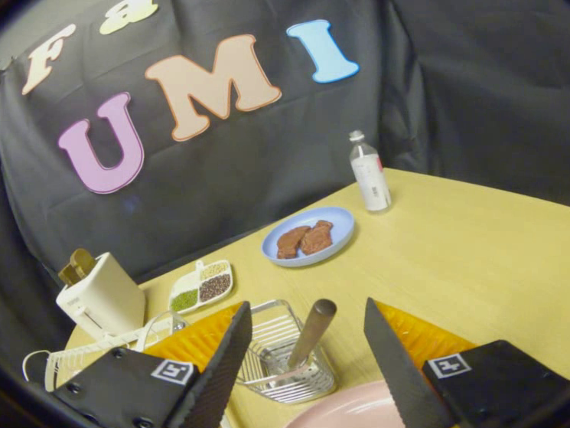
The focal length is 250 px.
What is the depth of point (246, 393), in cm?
21.2
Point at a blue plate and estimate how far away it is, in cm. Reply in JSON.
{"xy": [336, 214], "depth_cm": 57.5}
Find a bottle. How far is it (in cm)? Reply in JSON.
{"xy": [366, 163], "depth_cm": 49.7}
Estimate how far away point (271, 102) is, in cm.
72.9
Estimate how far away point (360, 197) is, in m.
0.686
